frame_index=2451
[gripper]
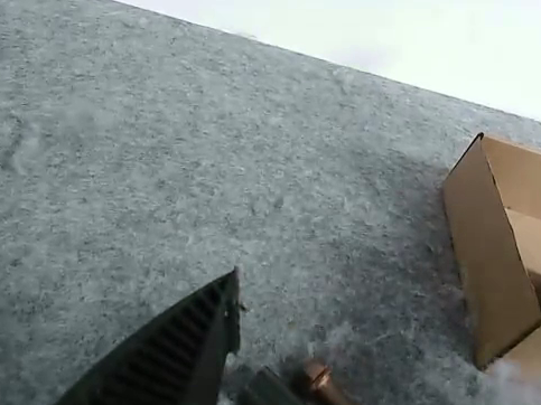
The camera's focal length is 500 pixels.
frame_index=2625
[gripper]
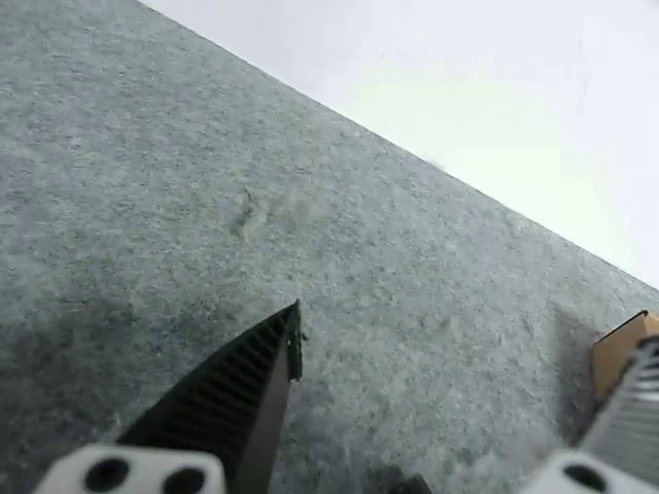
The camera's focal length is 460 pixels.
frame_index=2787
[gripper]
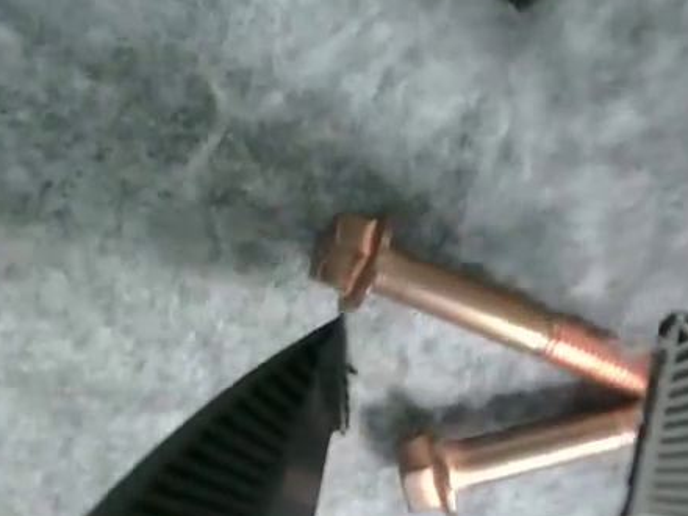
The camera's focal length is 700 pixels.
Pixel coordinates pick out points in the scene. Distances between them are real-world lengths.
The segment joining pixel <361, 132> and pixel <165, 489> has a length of three inches.
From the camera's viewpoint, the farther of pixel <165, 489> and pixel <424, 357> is pixel <424, 357>.
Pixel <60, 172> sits five inches from the camera.
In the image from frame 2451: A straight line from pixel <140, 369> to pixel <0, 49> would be twelve inches long.
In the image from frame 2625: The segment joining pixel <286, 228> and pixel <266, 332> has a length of seven inches.
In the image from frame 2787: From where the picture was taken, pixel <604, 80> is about five inches away.
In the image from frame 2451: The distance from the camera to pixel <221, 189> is eleven inches.
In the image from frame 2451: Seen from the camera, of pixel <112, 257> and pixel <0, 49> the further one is pixel <0, 49>.
